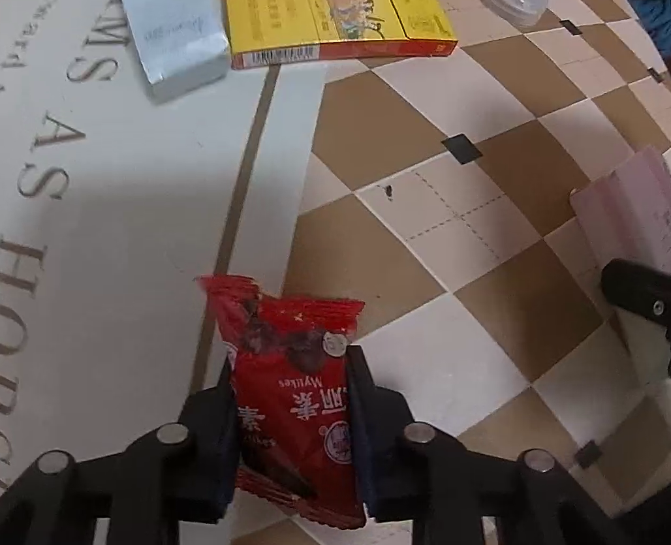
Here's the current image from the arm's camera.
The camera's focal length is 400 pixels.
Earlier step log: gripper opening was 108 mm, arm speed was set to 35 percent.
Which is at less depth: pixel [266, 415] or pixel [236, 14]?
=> pixel [266, 415]
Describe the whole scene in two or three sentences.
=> A black two-fingered gripper reaches in from the bottom of the view, with a red packet between its fingers. The surface below has a brown and white diamond pattern on one side and a pale area with large lettering on the other. A yellow box and a pale blue-grey box sit near the top, and a pinkish item with a black object beside it is at the right edge.
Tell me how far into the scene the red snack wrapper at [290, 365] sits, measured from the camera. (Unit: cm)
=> 9.6 centimeters
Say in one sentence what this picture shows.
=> A black gripper is positioned around a small red snack packet on a surface with a brown and white diamond pattern, with a few other items nearby.
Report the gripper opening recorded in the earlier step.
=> 108 mm
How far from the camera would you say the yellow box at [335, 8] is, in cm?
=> 15.0 centimeters
